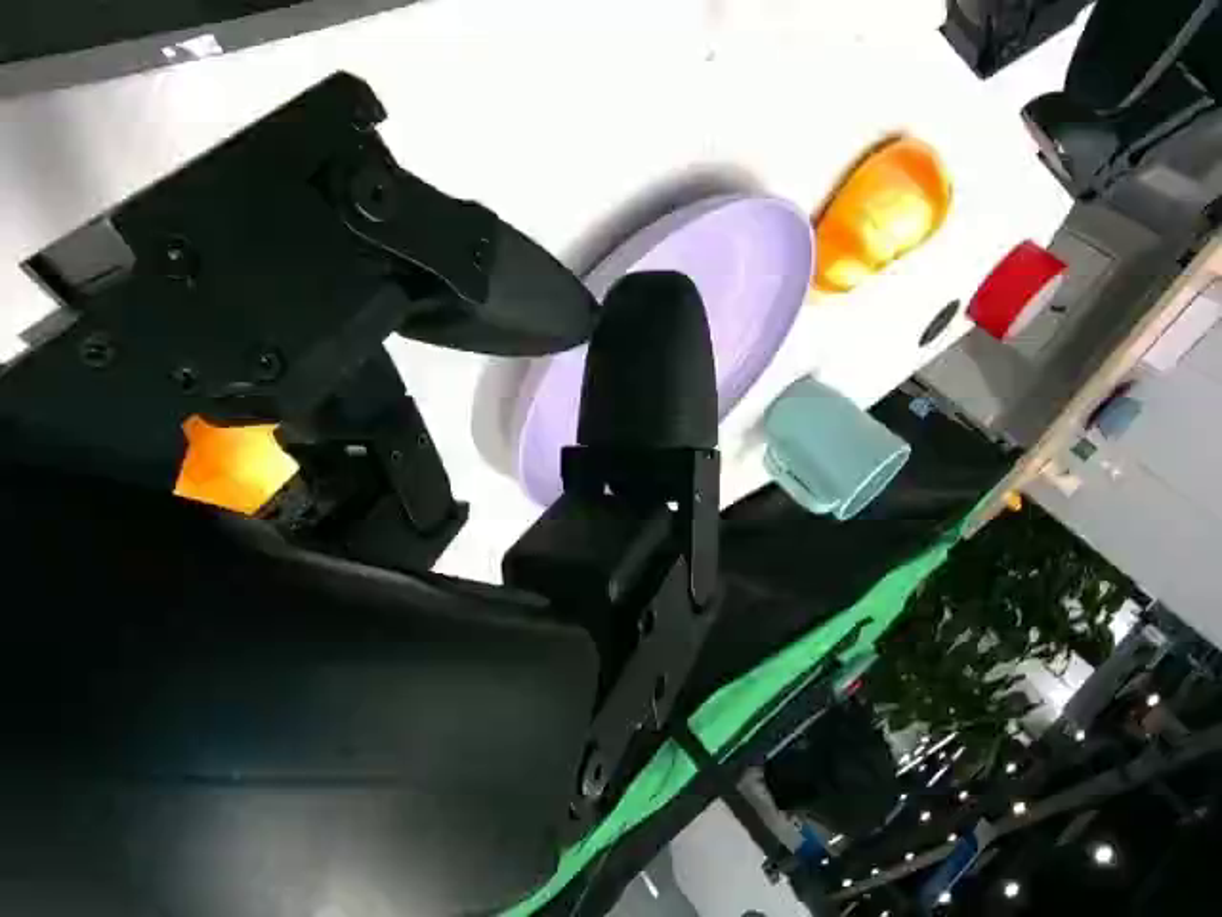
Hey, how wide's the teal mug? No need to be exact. 11 cm.
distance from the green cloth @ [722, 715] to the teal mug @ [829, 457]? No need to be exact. 54 cm.
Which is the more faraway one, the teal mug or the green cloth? The green cloth.
